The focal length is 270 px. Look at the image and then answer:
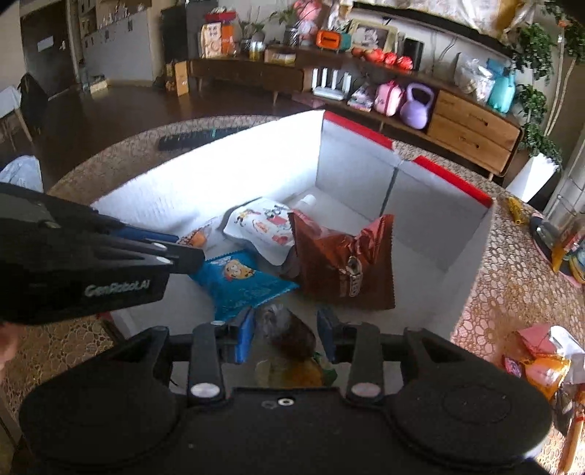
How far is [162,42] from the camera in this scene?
1.869m

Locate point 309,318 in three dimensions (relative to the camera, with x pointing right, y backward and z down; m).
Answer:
(0.018, -0.220, 0.057)

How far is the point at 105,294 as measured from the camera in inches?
2.72

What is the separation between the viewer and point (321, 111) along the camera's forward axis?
0.266 metres

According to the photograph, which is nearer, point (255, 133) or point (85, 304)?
point (85, 304)

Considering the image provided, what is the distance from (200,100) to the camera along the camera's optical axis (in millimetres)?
1815

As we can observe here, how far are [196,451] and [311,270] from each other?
0.566ft

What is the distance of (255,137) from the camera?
0.230m

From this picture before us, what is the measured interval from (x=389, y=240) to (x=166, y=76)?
253.9 centimetres

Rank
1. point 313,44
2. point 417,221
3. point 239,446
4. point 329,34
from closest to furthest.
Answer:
point 239,446, point 417,221, point 329,34, point 313,44

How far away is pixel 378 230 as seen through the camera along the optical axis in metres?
0.200

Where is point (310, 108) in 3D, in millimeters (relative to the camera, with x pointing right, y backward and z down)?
(152, -1663, -951)

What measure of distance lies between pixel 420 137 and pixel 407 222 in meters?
1.380

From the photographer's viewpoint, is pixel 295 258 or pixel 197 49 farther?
pixel 197 49

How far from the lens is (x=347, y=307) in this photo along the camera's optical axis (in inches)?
8.96

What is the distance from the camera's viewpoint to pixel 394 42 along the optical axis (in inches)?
47.50

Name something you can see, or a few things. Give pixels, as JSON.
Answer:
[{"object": "clear-wrapped dark snack", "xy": [289, 336]}]

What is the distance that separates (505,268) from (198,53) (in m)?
2.417
